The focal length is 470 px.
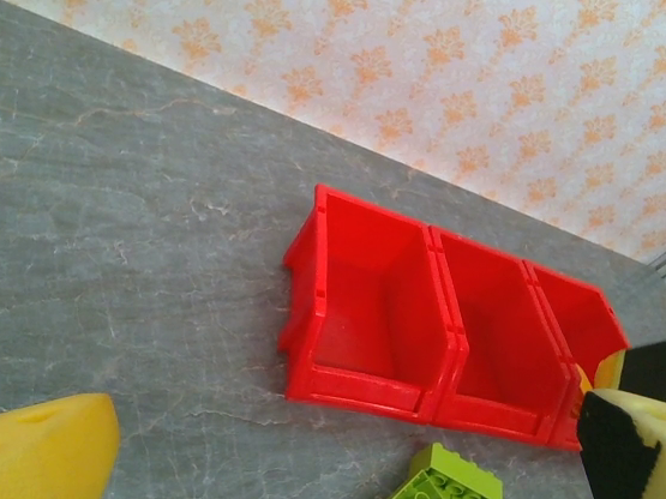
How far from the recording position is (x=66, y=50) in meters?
0.506

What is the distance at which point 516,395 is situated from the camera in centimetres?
44.0

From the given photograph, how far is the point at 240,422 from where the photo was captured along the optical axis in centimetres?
33.2

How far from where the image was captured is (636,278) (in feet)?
2.639

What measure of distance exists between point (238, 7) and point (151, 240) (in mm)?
323

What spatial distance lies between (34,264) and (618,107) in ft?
2.431

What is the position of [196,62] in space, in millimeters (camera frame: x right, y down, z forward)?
(-174, -237, 595)

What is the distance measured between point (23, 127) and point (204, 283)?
8.45 inches

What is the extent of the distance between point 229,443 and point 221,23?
477 millimetres

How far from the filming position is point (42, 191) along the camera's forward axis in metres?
0.379

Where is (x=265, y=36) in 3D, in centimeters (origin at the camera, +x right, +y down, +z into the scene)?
(-8.3, -26.4, 57.9)

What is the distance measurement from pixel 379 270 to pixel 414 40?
31.1cm

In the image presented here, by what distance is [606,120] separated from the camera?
684mm

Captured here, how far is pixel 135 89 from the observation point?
1.695 feet

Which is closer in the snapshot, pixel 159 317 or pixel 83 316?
pixel 83 316

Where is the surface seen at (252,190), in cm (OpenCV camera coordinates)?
(-8.4, -6.3, 49.7)

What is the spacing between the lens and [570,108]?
0.667 m

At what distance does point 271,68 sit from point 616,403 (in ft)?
1.976

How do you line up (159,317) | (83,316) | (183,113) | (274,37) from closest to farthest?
(83,316), (159,317), (183,113), (274,37)

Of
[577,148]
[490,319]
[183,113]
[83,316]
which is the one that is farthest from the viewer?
[577,148]

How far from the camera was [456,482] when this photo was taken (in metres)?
0.347

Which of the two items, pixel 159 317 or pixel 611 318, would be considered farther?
pixel 611 318

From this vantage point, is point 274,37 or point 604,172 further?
point 604,172
